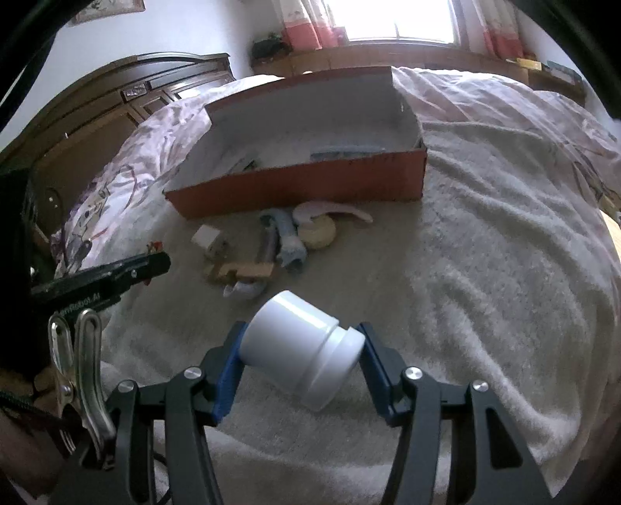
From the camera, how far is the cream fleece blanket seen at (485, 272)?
13.9 centimeters
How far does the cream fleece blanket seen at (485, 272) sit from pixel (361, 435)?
14.3 centimeters
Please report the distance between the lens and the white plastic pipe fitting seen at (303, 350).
8.4 centimeters
